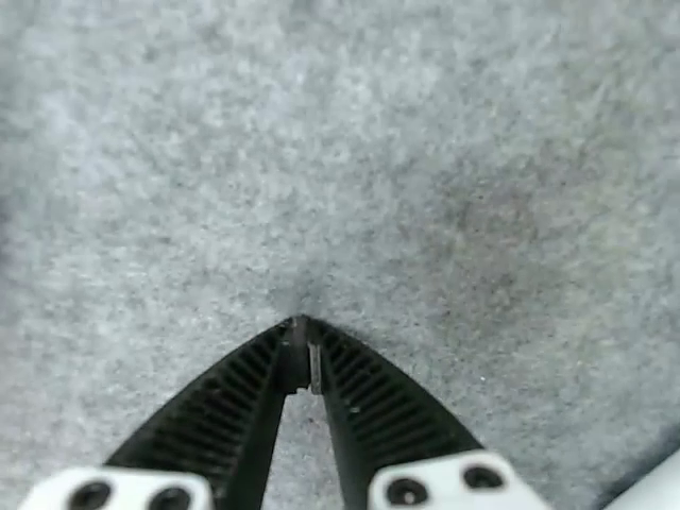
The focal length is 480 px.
Which lies at the greater depth: the spot at (320,24) or the spot at (513,291)?
(A) the spot at (320,24)
(B) the spot at (513,291)
B
Which lies at the greater depth: the spot at (221,488) or the spot at (402,186)?
(A) the spot at (402,186)
(B) the spot at (221,488)
A
Is the spot at (301,278) at less than 9 centimeters from the camera?
(A) Yes
(B) No
B
What's the spatial distance between the spot at (301,278) and the spot at (402,186)?
(A) 7.7 centimeters
(B) 3.5 centimeters
B
Please tell me the depth of the spot at (601,373) as seen from the camera.
(A) 13.6 centimeters
(B) 20.5 centimeters
A
Quick sanity check: the spot at (181,360) more than 30 centimeters out from the camera?
(A) No
(B) Yes
A
What is the distance between the spot at (221,488) and the spot at (320,24), measured point to point?
(A) 9.2 centimeters
(B) 18.0 centimeters
(C) 6.5 centimeters
(D) 12.8 centimeters
A
